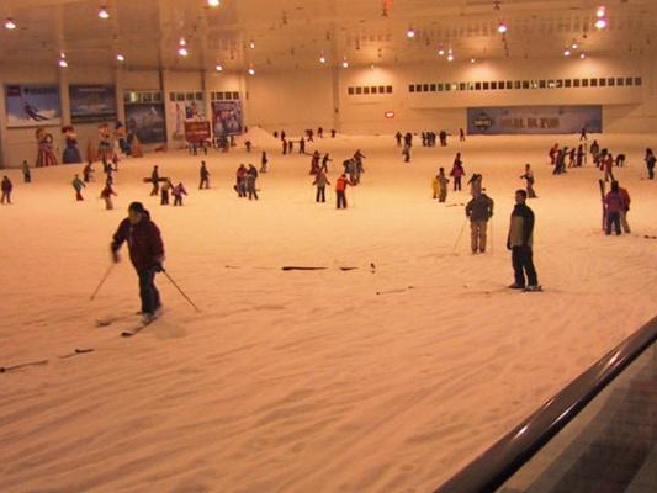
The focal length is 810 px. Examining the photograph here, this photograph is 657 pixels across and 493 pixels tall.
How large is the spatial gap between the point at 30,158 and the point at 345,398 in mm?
42398

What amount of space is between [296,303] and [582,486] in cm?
863

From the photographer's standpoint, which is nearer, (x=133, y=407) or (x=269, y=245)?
(x=133, y=407)

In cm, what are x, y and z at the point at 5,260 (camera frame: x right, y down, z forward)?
(-617, 27, 1555)

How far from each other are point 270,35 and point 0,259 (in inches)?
1064

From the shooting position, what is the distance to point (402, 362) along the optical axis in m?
8.31

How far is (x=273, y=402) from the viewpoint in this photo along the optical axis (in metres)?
7.09

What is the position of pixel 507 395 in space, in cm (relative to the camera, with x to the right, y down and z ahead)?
(159, 132, 723)

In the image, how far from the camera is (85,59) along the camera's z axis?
4479cm

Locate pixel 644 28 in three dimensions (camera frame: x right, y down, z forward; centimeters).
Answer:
(1706, -1176, 4399)

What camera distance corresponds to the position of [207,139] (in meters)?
56.3

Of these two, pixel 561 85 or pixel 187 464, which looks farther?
pixel 561 85

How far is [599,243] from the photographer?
1690cm

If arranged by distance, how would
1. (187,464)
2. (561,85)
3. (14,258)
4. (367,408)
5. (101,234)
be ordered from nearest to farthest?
(187,464) → (367,408) → (14,258) → (101,234) → (561,85)

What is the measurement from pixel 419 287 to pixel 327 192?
52.1 feet

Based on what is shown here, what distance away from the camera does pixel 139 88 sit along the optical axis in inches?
2182

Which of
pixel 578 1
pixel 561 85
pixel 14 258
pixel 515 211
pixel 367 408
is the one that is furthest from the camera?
pixel 561 85

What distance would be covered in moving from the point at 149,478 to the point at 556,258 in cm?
1121

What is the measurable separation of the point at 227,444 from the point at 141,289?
4.46 m

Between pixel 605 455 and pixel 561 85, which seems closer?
pixel 605 455

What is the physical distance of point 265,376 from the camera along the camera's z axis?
7875mm

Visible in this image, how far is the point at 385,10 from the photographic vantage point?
28389mm

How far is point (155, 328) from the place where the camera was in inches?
389
